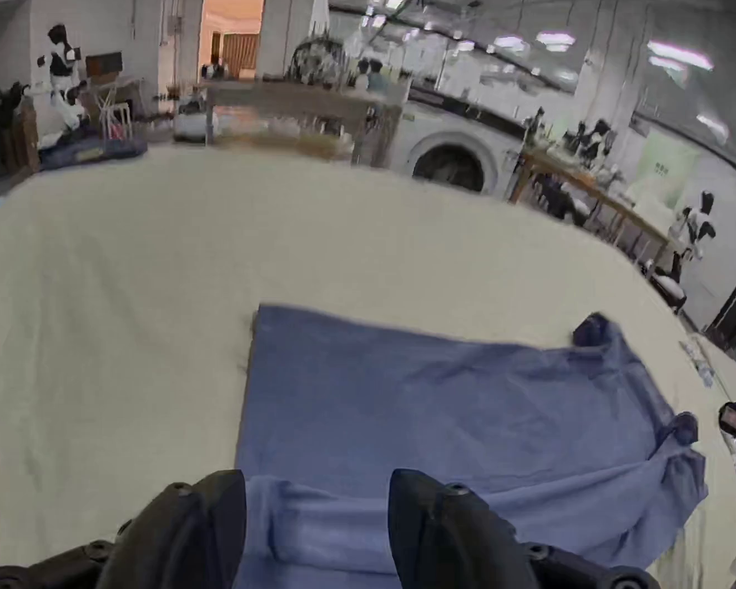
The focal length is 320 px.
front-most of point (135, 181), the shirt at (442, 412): the shirt at (442, 412)
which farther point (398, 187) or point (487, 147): point (487, 147)
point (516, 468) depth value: 0.25 m
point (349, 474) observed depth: 0.21 m
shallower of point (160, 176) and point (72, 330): point (72, 330)
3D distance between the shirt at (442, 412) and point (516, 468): 0.09 m
